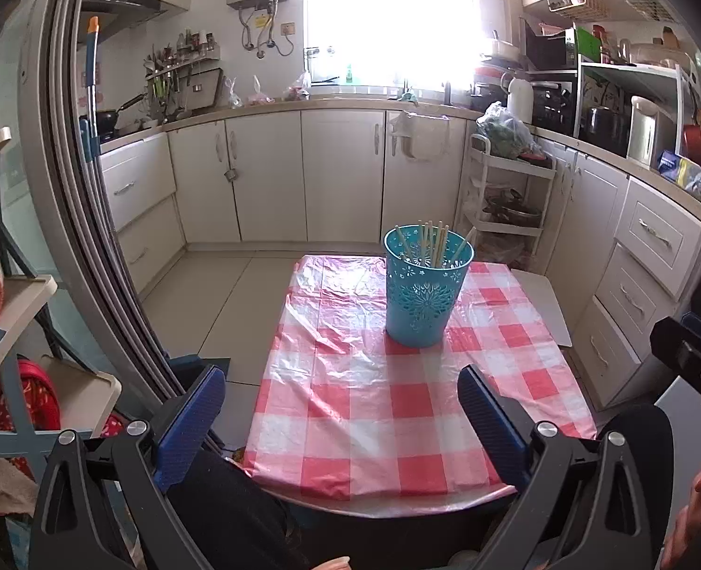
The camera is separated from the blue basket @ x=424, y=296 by 37.5 cm.
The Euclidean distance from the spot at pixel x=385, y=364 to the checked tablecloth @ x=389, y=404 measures 7.1 cm.
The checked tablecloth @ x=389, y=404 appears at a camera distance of 36.1 cm.
